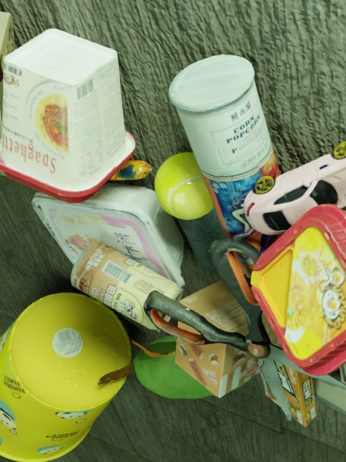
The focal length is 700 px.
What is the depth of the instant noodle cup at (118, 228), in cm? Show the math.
Edges: (32, 208), (184, 241)
Real size parallel to the image plane ≈ 18.1 cm
Size in the image = sqrt((184 - 32)^2 + (241 - 208)^2) = 156 px
Depth = focal length * real size / size in the image = 700 * 18.1 / 156 = 81.2 cm
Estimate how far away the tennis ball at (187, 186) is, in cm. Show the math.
Edges: (171, 156), (196, 219)
Real size parallel to the image plane ≈ 6.6 cm
Size in the image = sqrt((196 - 171)^2 + (219 - 156)^2) = 68 px
Depth = focal length * real size / size in the image = 700 * 6.6 / 68 = 67.9 cm
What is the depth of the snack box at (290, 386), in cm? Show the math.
Edges: (260, 359), (316, 415)
Real size parallel to the image plane ≈ 10.0 cm
Size in the image = sqrt((316 - 260)^2 + (415 - 359)^2) = 79 px
Depth = focal length * real size / size in the image = 700 * 10.0 / 79 = 88.6 cm
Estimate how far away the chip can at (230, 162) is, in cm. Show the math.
Edges: (186, 66), (257, 244)
Real size parallel to the image plane ≈ 17.3 cm
Size in the image = sqrt((257 - 186)^2 + (244 - 66)^2) = 192 px
Depth = focal length * real size / size in the image = 700 * 17.3 / 192 = 63.1 cm
